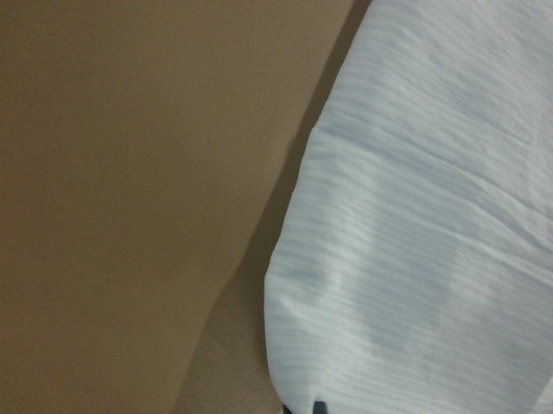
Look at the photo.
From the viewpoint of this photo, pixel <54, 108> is 16.0 cm away.
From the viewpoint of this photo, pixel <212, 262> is 17.5 cm away.
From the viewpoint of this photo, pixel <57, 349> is 16.4 cm away.
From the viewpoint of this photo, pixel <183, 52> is 16.9 cm away.
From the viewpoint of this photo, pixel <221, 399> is 17.9 cm away.
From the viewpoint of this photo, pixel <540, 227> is 20.9 cm away.
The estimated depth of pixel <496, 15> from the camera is 20.2 cm.
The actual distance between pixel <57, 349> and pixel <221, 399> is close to 7.2 cm.
